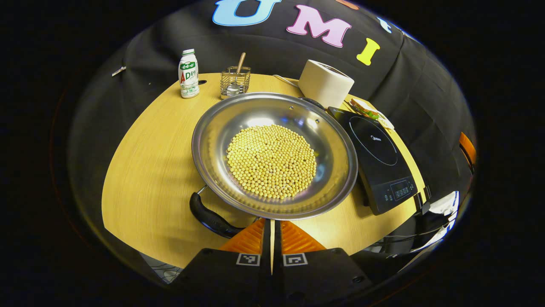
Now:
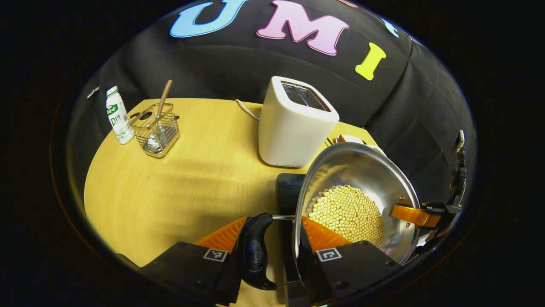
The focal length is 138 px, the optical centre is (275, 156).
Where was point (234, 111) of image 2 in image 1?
[277, 82]
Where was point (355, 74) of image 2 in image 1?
[357, 61]
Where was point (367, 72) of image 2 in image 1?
[365, 59]
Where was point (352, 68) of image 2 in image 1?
[354, 56]
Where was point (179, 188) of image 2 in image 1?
hidden
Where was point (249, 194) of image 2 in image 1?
hidden
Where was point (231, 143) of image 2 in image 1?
hidden
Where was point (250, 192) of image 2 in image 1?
hidden
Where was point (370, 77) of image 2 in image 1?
[368, 63]
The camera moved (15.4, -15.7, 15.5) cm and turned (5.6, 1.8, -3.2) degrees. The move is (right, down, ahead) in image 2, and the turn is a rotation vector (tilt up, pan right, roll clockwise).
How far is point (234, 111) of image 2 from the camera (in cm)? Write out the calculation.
In image 1: (277, 82)
Lens distortion: too large to triangulate
Estimated depth ≈ 43.5 cm
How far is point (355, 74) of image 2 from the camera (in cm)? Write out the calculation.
In image 1: (357, 61)
Lens distortion: too large to triangulate
Estimated depth ≈ 48.7 cm
